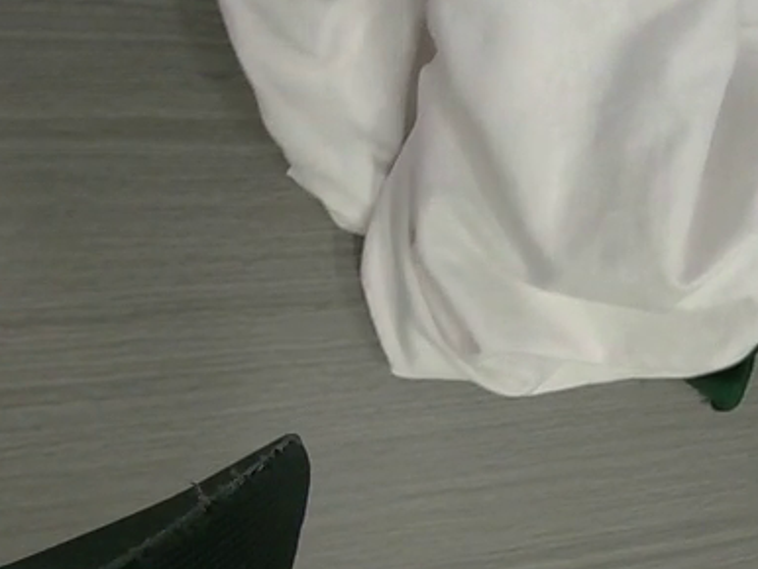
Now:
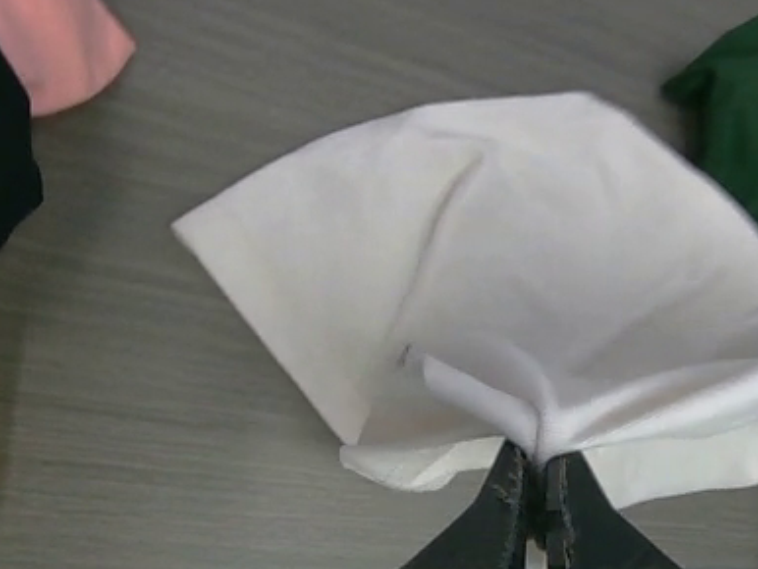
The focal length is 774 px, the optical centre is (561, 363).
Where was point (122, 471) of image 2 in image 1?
[46, 392]
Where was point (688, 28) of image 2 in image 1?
out of view
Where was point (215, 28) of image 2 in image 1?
out of view
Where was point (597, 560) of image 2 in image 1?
on the gripper
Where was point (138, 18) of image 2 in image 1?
out of view
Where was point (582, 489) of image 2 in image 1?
on the gripper
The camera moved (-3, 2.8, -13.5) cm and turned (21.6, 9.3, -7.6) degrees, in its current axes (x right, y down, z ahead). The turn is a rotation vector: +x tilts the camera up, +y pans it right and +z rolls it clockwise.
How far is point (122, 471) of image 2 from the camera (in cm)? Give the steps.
In image 1: (46, 392)
Lens distortion: too large to triangulate
Estimated depth ≈ 36.4 cm
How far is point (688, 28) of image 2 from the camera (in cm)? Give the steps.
In image 1: out of view, so can't triangulate
Estimated depth ≈ 52.6 cm
